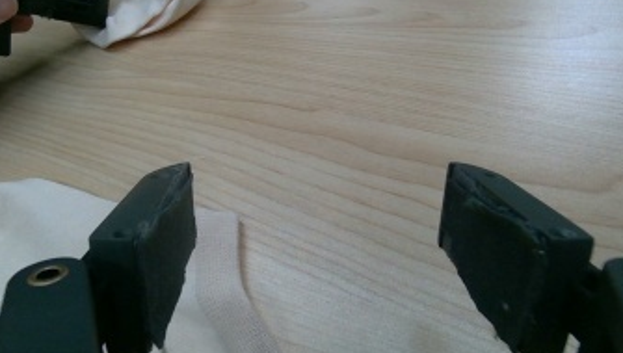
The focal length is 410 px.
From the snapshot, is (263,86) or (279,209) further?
(263,86)

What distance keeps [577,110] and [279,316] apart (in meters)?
0.16

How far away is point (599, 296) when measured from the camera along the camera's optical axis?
6.5 centimetres

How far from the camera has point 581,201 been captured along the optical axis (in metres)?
0.16

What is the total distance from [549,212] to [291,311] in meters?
0.10

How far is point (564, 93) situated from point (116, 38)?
279 millimetres

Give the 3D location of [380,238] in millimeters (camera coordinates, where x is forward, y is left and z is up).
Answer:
(162, -27, -24)

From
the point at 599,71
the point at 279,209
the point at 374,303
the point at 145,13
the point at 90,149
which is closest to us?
the point at 374,303

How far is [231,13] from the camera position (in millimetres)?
286

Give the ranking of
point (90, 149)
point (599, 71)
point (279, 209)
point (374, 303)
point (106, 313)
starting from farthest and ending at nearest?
point (90, 149)
point (599, 71)
point (279, 209)
point (374, 303)
point (106, 313)

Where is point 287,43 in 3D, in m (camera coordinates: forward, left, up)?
(0.252, 0.016, 0.084)

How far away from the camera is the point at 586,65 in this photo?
0.20 meters

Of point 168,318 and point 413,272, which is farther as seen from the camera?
point 413,272

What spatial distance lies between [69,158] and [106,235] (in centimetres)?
18.3

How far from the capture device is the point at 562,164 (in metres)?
0.17

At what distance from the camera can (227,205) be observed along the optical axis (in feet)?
0.60

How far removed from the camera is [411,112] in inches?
7.88

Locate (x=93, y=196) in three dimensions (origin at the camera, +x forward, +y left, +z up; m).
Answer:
(0.196, 0.110, -0.010)

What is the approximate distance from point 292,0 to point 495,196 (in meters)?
0.24

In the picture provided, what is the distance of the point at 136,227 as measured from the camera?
0.228 feet

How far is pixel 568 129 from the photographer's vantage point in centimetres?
18.1

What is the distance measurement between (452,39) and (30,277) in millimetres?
228
